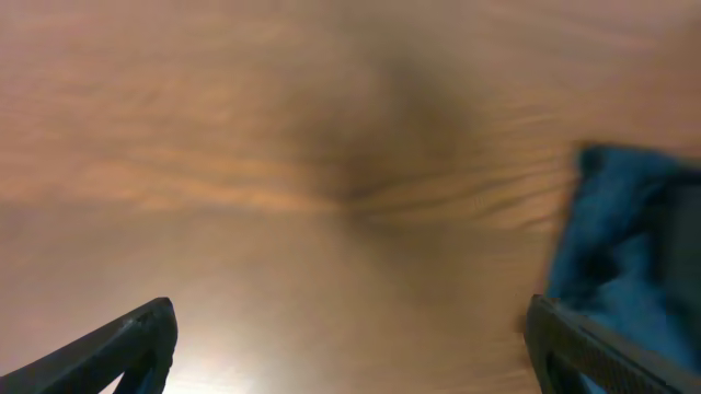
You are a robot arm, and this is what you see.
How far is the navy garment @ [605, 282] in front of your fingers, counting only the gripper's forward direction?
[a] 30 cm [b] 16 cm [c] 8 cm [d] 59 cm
b
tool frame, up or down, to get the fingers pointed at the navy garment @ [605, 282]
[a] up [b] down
b
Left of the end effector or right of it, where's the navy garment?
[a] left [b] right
b
